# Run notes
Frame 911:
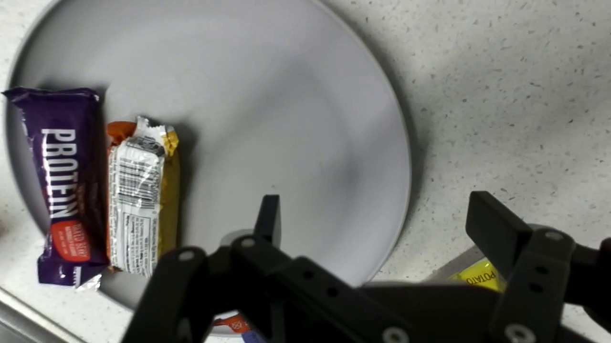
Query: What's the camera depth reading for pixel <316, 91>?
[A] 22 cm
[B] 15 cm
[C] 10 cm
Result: [A] 22 cm
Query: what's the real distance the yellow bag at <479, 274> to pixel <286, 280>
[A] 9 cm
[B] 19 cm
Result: [B] 19 cm
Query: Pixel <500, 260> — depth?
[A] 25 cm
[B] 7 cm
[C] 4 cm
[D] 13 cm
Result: [D] 13 cm
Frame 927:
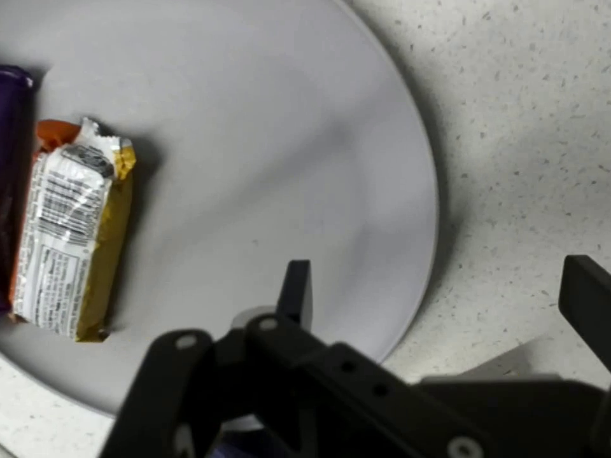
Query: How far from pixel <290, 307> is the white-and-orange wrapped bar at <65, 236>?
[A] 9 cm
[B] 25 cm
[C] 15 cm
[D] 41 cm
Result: [C] 15 cm
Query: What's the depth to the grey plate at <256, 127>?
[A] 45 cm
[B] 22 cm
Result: [B] 22 cm
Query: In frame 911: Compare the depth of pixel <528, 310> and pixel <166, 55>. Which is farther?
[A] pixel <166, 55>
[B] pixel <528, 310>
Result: [A] pixel <166, 55>
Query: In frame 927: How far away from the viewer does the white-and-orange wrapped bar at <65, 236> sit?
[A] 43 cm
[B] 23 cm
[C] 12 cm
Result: [B] 23 cm
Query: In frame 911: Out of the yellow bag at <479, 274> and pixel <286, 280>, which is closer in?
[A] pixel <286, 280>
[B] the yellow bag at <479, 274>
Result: [A] pixel <286, 280>
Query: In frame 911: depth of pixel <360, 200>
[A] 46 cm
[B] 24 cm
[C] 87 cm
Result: [B] 24 cm
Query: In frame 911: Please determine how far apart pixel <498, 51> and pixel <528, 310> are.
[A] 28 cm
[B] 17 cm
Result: [B] 17 cm
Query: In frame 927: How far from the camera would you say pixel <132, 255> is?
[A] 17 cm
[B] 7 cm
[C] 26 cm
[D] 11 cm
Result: [C] 26 cm
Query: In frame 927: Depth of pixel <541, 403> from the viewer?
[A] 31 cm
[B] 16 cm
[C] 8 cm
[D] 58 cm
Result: [C] 8 cm
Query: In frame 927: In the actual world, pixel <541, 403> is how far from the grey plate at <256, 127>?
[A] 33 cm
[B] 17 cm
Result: [B] 17 cm
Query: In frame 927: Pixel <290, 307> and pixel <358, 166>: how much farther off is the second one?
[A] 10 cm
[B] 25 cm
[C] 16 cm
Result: [A] 10 cm
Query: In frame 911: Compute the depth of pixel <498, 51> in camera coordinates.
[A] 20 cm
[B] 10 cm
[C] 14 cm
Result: [A] 20 cm
